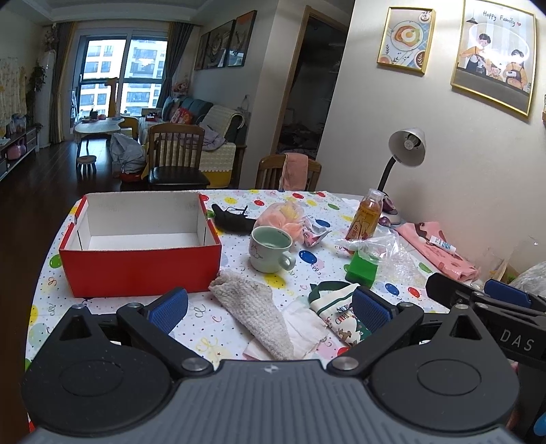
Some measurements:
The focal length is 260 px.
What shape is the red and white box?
It is rectangular with an open top.
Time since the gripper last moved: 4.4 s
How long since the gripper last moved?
4.4 s
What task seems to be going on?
Perhaps sorting or tidying tabletop items
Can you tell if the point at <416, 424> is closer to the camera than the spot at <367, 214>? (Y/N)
Y
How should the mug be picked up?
Grip it gently by the handle or around its sides, keeping it upright.
